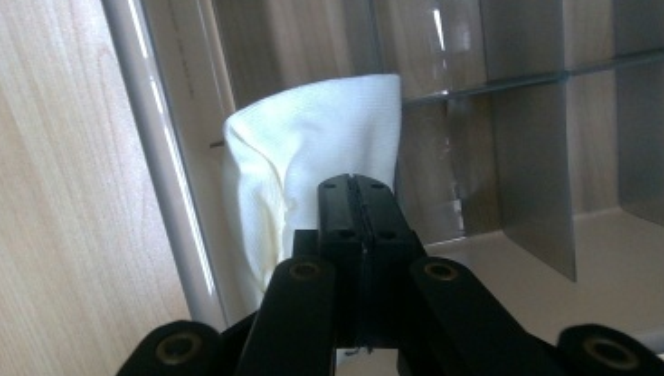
the spot at pixel (87, 259) to the spot at pixel (80, 266) straight line (inches): 0.2
distance camera to the white cloth (inches): 4.2
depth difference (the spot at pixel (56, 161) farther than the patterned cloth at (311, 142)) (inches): Not in this picture
